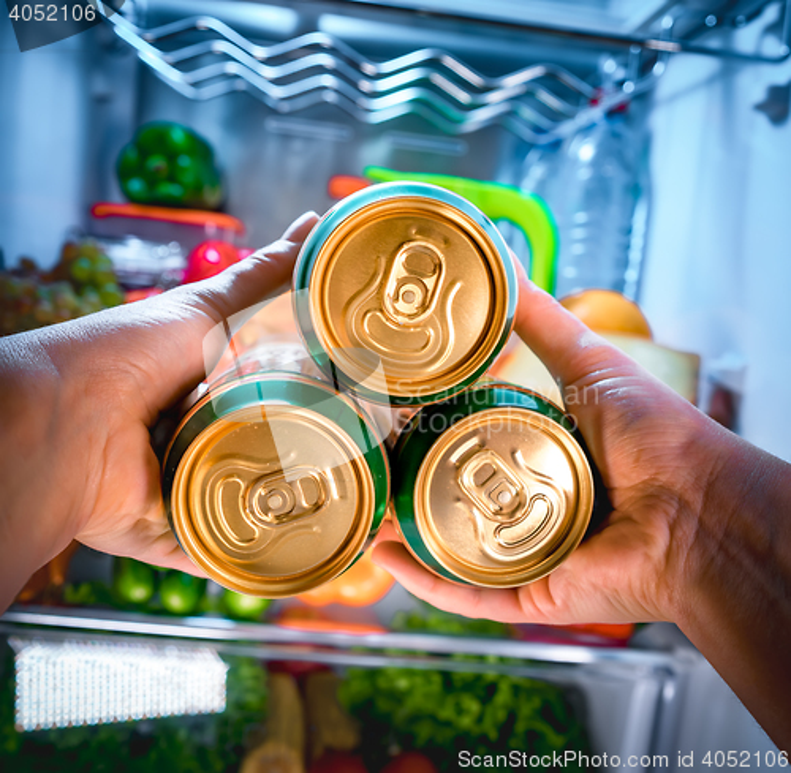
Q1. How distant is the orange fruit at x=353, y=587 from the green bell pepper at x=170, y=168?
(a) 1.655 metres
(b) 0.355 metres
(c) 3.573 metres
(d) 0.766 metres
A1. (b)

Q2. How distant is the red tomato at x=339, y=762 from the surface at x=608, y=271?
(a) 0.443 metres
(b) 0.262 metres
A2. (a)

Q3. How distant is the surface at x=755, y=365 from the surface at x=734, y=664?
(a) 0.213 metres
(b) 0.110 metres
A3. (a)

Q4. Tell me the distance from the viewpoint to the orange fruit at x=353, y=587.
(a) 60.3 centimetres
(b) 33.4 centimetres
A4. (a)

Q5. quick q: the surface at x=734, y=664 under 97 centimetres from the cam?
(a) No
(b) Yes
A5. (b)

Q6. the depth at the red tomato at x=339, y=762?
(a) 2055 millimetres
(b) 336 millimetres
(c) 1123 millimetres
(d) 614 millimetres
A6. (d)

